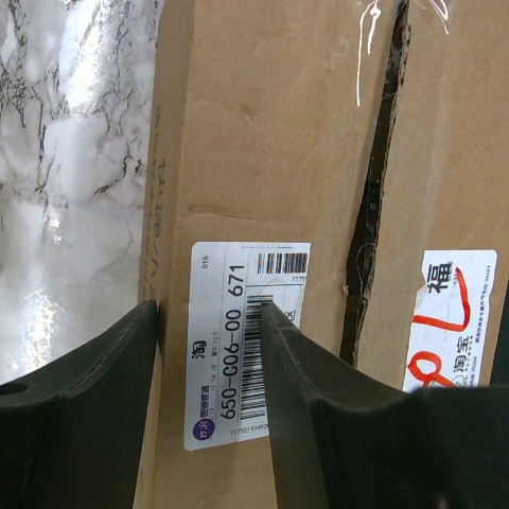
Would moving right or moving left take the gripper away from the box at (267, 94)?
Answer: left
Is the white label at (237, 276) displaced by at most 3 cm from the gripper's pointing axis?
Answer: yes
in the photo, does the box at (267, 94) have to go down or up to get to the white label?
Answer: down
